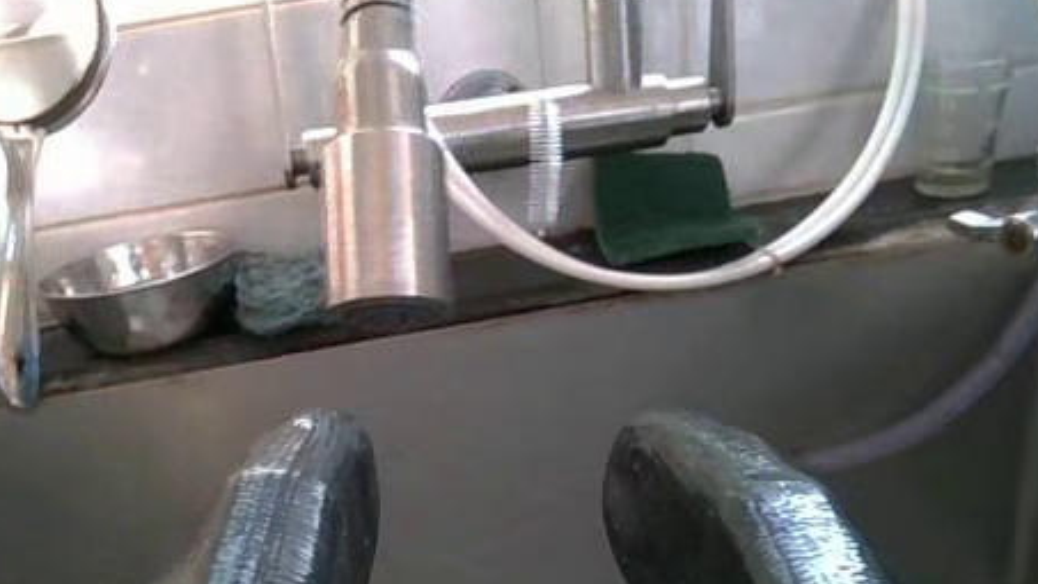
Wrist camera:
A grasp on the small steel bowl requires a jaw opening of about 0.076 m.
The distance from the camera to the small steel bowl is 0.379 m.
